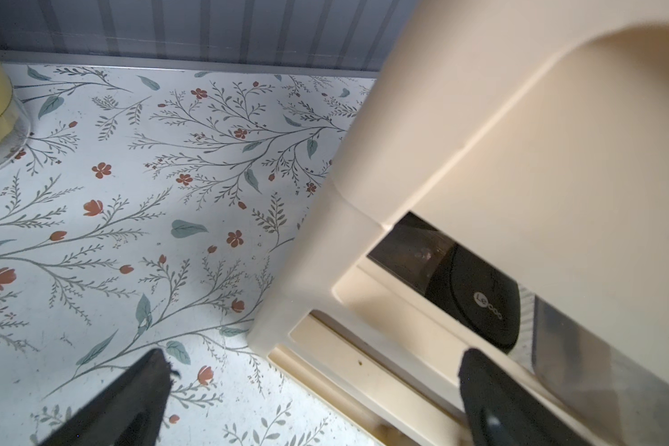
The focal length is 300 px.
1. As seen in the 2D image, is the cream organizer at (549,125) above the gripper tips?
yes
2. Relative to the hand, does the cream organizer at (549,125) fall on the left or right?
right
